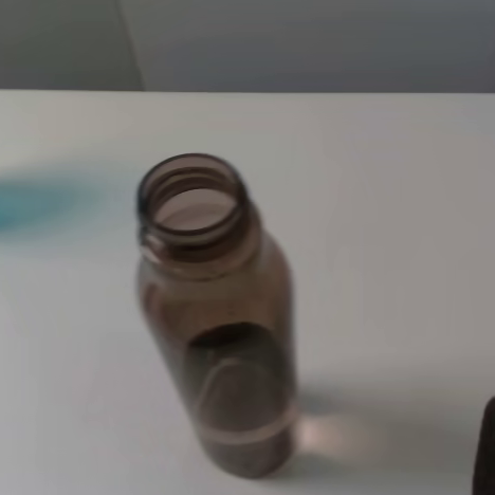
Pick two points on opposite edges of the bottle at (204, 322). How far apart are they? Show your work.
Physical size ≈ 6.3 cm
Opposite edges: (157, 343), (291, 284)
Size in the image = √((291 - 157)² + (343 - 284)²) = 146 px
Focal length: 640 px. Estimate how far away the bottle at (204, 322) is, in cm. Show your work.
Depth = focal length · physical size / size in the image = 640 · 6.3 / 146 = 27.6 cm
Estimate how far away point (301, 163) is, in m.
0.535
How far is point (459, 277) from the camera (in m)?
0.459
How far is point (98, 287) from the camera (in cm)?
48.5
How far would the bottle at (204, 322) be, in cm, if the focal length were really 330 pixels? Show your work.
Depth = focal length · physical size / size in the image = 330 · 6.3 / 146 = 14.2 cm
